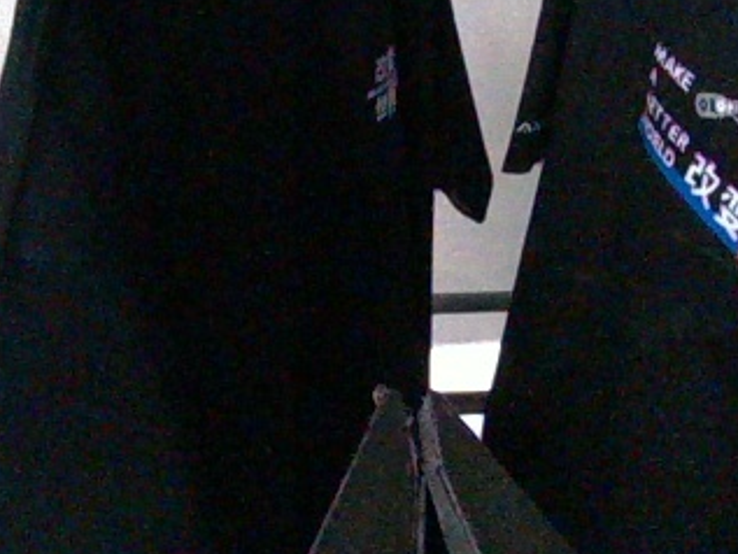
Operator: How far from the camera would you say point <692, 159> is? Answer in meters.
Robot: Maybe 0.63m.
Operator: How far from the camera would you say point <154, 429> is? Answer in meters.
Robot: Maybe 0.37m.
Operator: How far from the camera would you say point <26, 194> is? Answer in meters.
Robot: Maybe 0.31m.
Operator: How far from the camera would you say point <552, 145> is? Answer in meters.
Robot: Maybe 0.74m.
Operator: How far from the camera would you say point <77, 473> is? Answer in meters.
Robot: Maybe 0.35m.
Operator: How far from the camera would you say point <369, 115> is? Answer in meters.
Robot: Maybe 0.58m.
